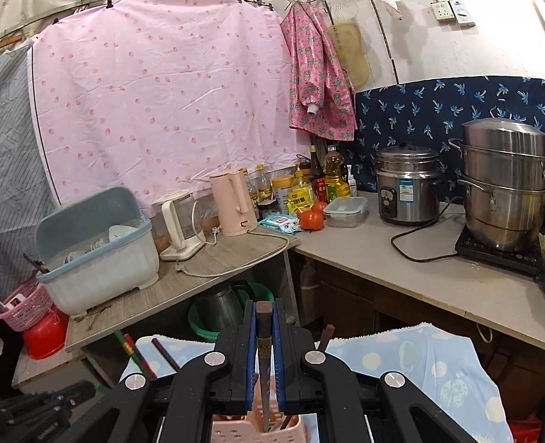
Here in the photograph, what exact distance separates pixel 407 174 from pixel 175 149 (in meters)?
0.855

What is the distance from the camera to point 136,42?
2.403ft

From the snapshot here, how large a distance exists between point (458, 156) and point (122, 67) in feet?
4.429

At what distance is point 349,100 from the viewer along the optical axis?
108.6 centimetres

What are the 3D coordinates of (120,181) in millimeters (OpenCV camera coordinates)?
(-554, -159, 819)

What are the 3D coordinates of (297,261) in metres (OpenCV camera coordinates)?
(0.100, 0.159, 1.016)

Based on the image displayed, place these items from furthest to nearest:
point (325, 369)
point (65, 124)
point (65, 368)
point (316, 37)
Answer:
point (316, 37) > point (65, 124) > point (65, 368) > point (325, 369)

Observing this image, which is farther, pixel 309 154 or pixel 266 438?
pixel 309 154

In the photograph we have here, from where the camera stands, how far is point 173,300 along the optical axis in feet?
2.097

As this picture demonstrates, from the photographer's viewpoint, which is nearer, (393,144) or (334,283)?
(334,283)

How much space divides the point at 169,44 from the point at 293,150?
0.802 meters

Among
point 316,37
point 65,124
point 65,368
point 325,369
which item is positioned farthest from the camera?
point 316,37

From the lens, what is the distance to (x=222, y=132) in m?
1.056

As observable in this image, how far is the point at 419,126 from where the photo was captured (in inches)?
35.40

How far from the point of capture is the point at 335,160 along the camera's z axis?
1.076m

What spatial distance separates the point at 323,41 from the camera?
3.284ft

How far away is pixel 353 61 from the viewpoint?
1098 millimetres

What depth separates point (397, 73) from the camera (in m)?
0.961

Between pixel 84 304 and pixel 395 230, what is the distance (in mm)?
1047

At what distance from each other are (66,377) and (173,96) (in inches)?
42.93

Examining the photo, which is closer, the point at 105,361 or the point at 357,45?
the point at 105,361

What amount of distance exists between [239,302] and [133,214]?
50.5 centimetres

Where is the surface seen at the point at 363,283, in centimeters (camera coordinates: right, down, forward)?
(31.1, 20.6, 82.0)
